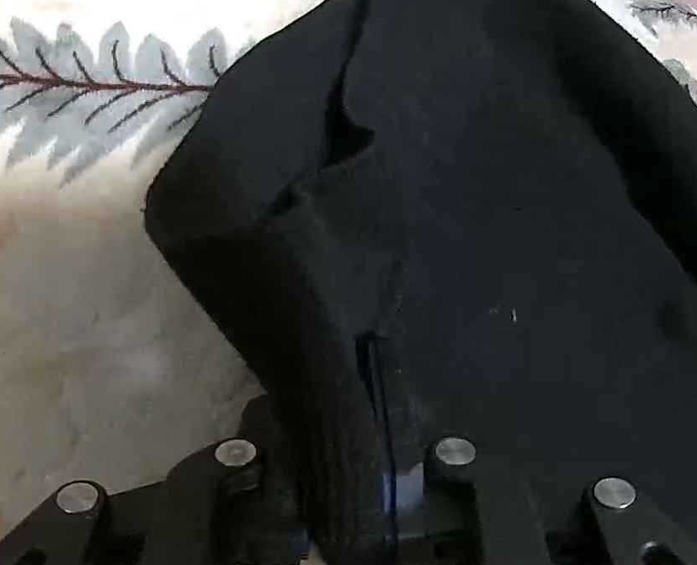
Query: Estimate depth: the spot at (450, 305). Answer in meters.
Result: Around 0.143 meters.
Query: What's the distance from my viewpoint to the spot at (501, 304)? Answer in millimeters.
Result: Maybe 149 millimeters.
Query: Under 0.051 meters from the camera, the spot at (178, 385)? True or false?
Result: false
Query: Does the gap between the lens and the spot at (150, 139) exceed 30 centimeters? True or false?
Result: false
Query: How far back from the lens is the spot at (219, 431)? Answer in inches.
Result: 4.8 inches or so.
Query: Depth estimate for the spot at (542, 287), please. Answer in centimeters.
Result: Roughly 15.6 centimeters.
